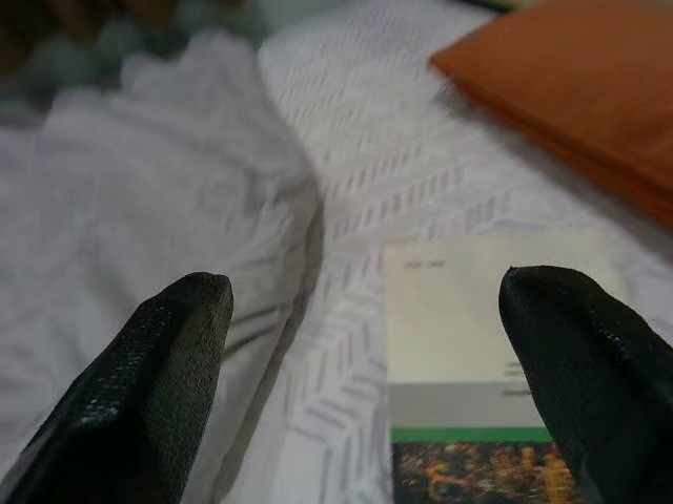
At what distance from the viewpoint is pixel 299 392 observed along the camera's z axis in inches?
13.93

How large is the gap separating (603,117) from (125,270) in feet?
1.645

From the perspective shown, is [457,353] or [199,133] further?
[199,133]

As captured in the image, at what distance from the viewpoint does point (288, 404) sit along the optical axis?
348mm

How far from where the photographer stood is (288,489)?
307mm

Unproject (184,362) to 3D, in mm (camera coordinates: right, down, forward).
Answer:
(-26, 19, 72)

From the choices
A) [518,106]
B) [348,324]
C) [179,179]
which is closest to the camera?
[348,324]

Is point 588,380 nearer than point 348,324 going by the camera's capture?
Yes

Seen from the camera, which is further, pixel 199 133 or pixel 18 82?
pixel 18 82

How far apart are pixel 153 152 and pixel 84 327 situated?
0.293m

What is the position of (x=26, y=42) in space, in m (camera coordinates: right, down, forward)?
(-0.574, -0.385, 0.772)

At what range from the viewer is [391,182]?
51.7 cm

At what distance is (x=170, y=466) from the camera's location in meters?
0.068

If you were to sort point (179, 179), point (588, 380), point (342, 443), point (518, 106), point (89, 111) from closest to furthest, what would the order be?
point (588, 380) → point (342, 443) → point (518, 106) → point (179, 179) → point (89, 111)

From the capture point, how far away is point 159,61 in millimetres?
845

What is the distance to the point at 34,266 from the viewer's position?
517mm

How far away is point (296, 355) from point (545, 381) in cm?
31.4

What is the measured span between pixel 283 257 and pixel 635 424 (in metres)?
0.333

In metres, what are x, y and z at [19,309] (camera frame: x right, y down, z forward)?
(-0.358, 0.064, 0.470)

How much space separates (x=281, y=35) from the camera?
2.950ft

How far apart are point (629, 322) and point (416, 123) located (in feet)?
1.825

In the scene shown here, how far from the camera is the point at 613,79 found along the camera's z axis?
38.2cm

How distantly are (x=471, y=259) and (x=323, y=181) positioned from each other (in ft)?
0.744
